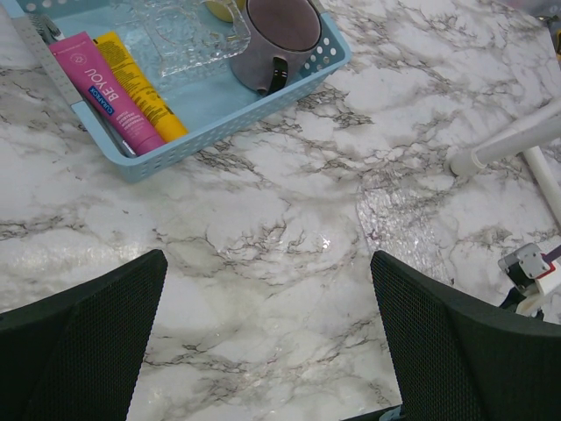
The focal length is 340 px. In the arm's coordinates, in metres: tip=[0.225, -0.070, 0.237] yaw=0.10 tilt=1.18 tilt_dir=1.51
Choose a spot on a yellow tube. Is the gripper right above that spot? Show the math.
Yellow tube: pixel (166, 123)
Spot straight below the gripper: (191, 289)
Offset right in the image ≈ -0.042 m
Offset up in the image ≈ 0.162 m
Image right, in the arm's axes = (cos(yaw), sin(yaw)) = (cos(0.10), sin(0.10)) = (0.995, 0.100)
Image up, in the arm's axes = (-sin(yaw), cos(yaw)) = (-0.100, 0.995)
Move = offset right · image right + offset up · image up = -0.042 · (0.995, 0.100) + 0.162 · (-0.100, 0.995) = (-0.058, 0.157) m
New position = tip + move = (0.225, -0.070) + (-0.058, 0.157) = (0.167, 0.087) m
Distance to move = √((-0.058)² + 0.157²) = 0.167 m
Lined up (within 0.02 m)? 0.167 ≥ 0.02, so no
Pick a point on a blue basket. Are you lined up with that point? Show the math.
Blue basket: pixel (215, 107)
Spot straight below the gripper: (191, 289)
Offset right in the image ≈ 0.011 m
Offset up in the image ≈ 0.211 m
Image right, in the arm's axes = (cos(yaw), sin(yaw)) = (cos(0.10), sin(0.10)) = (0.995, 0.100)
Image up, in the arm's axes = (-sin(yaw), cos(yaw)) = (-0.100, 0.995)
Move = offset right · image right + offset up · image up = 0.011 · (0.995, 0.100) + 0.211 · (-0.100, 0.995) = (-0.010, 0.211) m
New position = tip + move = (0.225, -0.070) + (-0.010, 0.211) = (0.215, 0.141) m
Distance to move = √((-0.010)² + 0.211²) = 0.211 m
Lined up (within 0.02 m)? 0.211 ≥ 0.02, so no
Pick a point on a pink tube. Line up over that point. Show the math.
Pink tube: pixel (76, 53)
Spot straight below the gripper: (191, 289)
Offset right in the image ≈ -0.132 m
Offset up in the image ≈ 0.219 m
Image right, in the arm's axes = (cos(yaw), sin(yaw)) = (cos(0.10), sin(0.10)) = (0.995, 0.100)
Image up, in the arm's axes = (-sin(yaw), cos(yaw)) = (-0.100, 0.995)
Move = offset right · image right + offset up · image up = -0.132 · (0.995, 0.100) + 0.219 · (-0.100, 0.995) = (-0.153, 0.205) m
New position = tip + move = (0.225, -0.070) + (-0.153, 0.205) = (0.072, 0.135) m
Distance to move = √((-0.153)² + 0.205²) = 0.256 m
Lined up already (within 0.02 m)? 0.256 ≥ 0.02, so no
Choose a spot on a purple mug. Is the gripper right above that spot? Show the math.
Purple mug: pixel (285, 28)
Spot straight below the gripper: (191, 289)
Offset right in the image ≈ 0.064 m
Offset up in the image ≈ 0.267 m
Image right, in the arm's axes = (cos(yaw), sin(yaw)) = (cos(0.10), sin(0.10)) = (0.995, 0.100)
Image up, in the arm's axes = (-sin(yaw), cos(yaw)) = (-0.100, 0.995)
Move = offset right · image right + offset up · image up = 0.064 · (0.995, 0.100) + 0.267 · (-0.100, 0.995) = (0.037, 0.272) m
New position = tip + move = (0.225, -0.070) + (0.037, 0.272) = (0.262, 0.202) m
Distance to move = √(0.037² + 0.272²) = 0.275 m
Lined up (within 0.02 m)? 0.275 ≥ 0.02, so no
